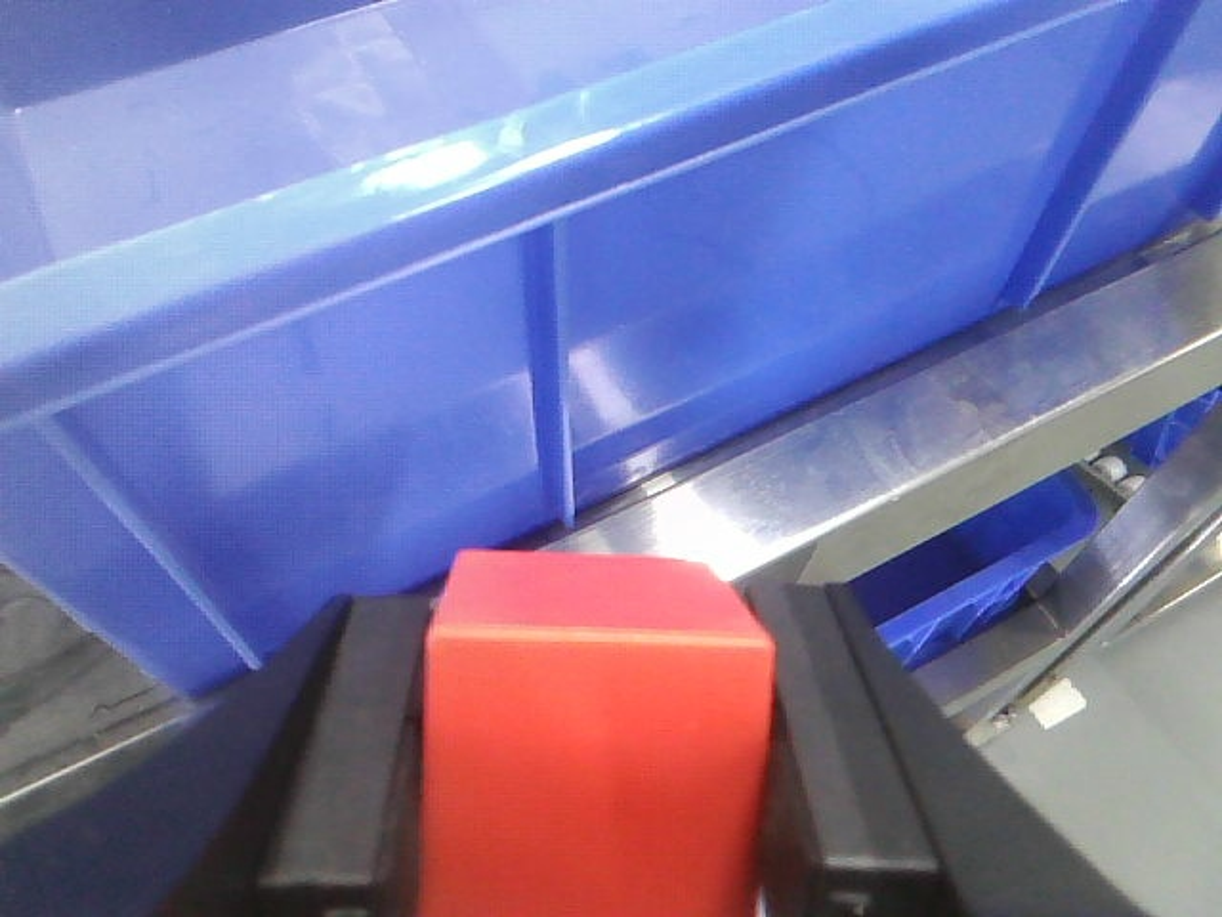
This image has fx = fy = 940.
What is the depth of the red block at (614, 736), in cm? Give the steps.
True size ≈ 3.5 cm
Edge pixels: (424, 733), (765, 740)
Size in pixels = √((765 - 424)² + (740 - 733)²) = 341 px
Depth = focal length × true size / size in pixels = 940 × 3.5 / 341 = 9.6 cm
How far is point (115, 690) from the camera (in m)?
0.288
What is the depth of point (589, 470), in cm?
28.9
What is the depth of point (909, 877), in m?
0.075
